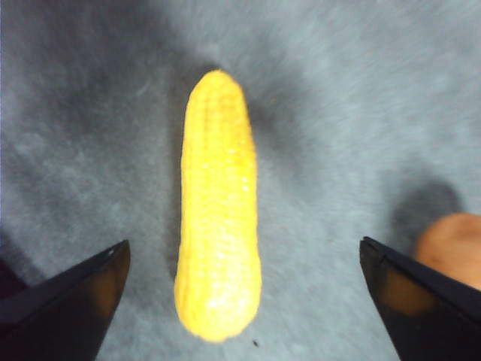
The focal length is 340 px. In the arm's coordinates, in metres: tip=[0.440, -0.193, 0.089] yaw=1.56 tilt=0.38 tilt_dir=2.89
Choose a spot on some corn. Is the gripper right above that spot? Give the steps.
Corn: at (218, 207)
Going straight down, the gripper lands at: (239, 235)
Offset right in the picture ≈ -0.011 m
Offset up in the picture ≈ 0.014 m
Picture right, in the arm's axes = (cos(yaw), sin(yaw)) = (cos(1.56), sin(1.56)) = (0.011, 1.000)
Picture up, in the arm's axes = (-sin(yaw), cos(yaw)) = (-1.000, 0.011)
Move = offset right × picture right + offset up × picture up = -0.011 × (0.011, 1.000) + 0.014 × (-1.000, 0.011) = (-0.014, -0.011) m
Target = tip + move = (0.440, -0.193) + (-0.014, -0.011) = (0.426, -0.204) m
Length of the move = √((-0.014)² + (-0.011)²) = 0.018 m
Lined up (within 0.02 m)? 0.018 < 0.02, so yes
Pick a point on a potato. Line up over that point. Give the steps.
Potato: at (454, 244)
Going straight down, the gripper lands at: (239, 235)
Offset right in the picture ≈ 0.112 m
Offset up in the picture ≈ -0.007 m
Picture right, in the arm's axes = (cos(yaw), sin(yaw)) = (cos(1.56), sin(1.56)) = (0.011, 1.000)
Picture up, in the arm's axes = (-sin(yaw), cos(yaw)) = (-1.000, 0.011)
Move = offset right × picture right + offset up × picture up = 0.112 × (0.011, 1.000) + (-0.007) × (-1.000, 0.011) = (0.008, 0.112) m
Target = tip + move = (0.440, -0.193) + (0.008, 0.112) = (0.448, -0.081) m
Length of the move = √(0.008² + 0.112²) = 0.112 m
Lined up already (within 0.02 m)? 0.112 ≥ 0.02, so no
